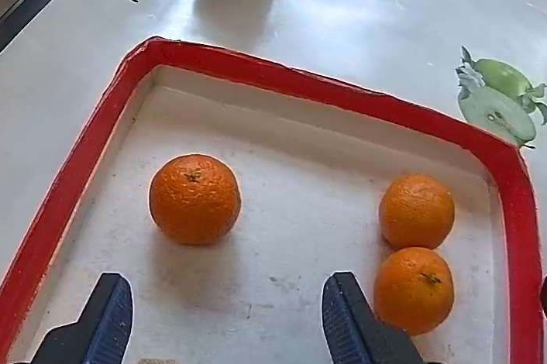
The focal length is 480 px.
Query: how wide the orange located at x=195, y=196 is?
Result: around 35 millimetres
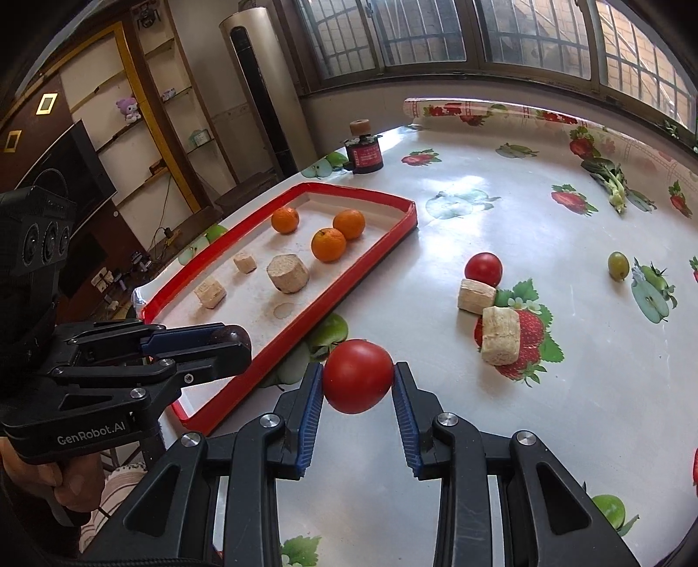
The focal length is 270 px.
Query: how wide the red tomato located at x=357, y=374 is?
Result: around 30 millimetres
